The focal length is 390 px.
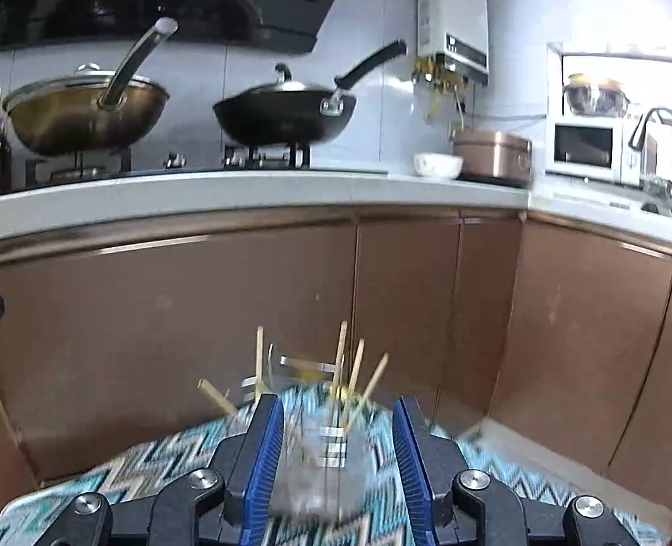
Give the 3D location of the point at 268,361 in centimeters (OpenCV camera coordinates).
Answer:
(-10.3, 13.5, 58.2)

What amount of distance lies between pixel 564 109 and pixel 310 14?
1054 mm

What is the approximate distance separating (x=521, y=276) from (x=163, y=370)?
0.939 metres

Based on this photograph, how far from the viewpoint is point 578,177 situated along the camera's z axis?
1.292 m

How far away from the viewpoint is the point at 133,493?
1.169 feet

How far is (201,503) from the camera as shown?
0.222ft

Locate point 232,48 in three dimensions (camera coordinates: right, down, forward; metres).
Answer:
(-0.296, -0.653, 0.965)

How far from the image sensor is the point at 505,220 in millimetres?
929

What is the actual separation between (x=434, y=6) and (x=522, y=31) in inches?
18.21

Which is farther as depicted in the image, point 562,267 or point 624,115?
point 624,115

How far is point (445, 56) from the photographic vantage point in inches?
50.28

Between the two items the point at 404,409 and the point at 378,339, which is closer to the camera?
the point at 404,409

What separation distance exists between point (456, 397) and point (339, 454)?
74.9cm

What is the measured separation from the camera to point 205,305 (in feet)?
1.635

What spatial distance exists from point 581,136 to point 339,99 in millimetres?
1095

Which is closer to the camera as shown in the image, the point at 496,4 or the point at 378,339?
the point at 378,339

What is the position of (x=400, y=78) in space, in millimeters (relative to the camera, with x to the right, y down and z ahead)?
(245, -755, 1356)

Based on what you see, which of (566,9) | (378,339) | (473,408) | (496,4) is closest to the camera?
(378,339)

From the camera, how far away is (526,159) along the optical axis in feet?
4.402

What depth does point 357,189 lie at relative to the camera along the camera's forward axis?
60.6 cm

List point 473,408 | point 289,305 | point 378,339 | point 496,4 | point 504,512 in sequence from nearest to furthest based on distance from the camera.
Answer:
point 504,512, point 289,305, point 378,339, point 473,408, point 496,4

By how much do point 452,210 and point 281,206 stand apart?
15.95 inches

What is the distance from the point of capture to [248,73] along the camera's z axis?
1017 mm
